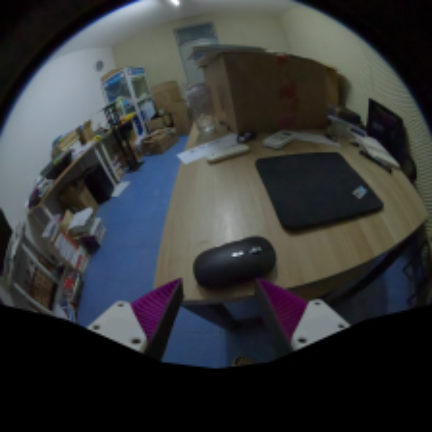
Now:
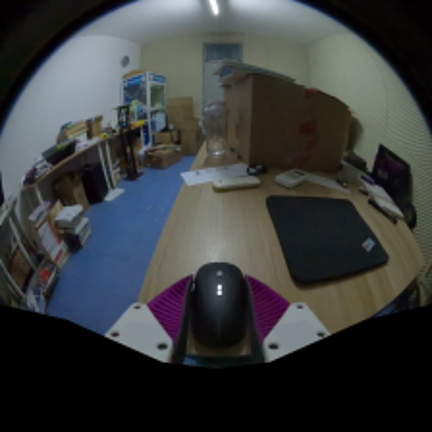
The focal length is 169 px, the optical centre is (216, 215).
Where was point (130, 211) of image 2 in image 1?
[139, 200]
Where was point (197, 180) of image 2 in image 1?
[192, 157]
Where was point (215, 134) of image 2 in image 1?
[201, 112]
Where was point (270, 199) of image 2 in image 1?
[259, 162]
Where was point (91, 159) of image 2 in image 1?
[90, 162]
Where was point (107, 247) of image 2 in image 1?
[124, 240]
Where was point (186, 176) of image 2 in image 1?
[182, 156]
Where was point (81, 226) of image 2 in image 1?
[95, 227]
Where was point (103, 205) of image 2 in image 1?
[111, 201]
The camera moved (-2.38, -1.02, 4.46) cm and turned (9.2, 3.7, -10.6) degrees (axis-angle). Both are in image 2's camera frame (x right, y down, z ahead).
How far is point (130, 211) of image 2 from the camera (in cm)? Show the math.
Match in image 1: (139, 200)
Lens distortion: too large to triangulate
Depth by eye ~ 159.9 cm
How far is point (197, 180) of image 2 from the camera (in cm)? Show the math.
Match in image 1: (192, 157)
Lens distortion: small
Corrected for the turn = (192, 157) rotated by (-9.2, -3.7, 10.6) degrees = (190, 181)
Shift in x = 190 - 197 = -7 px, too small to triangulate
Depth by eye ~ 43.6 cm
